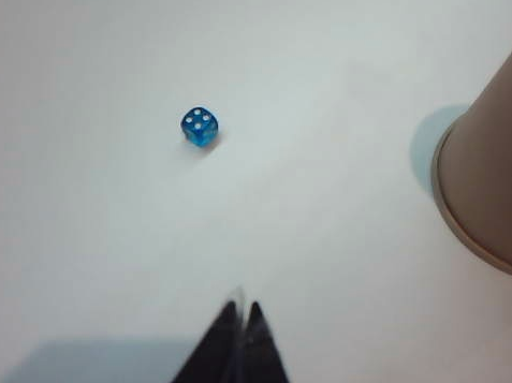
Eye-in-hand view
Distance of the blue die from the lens? Report lengths in centimeters. No need to be exact. Number only. -> 20
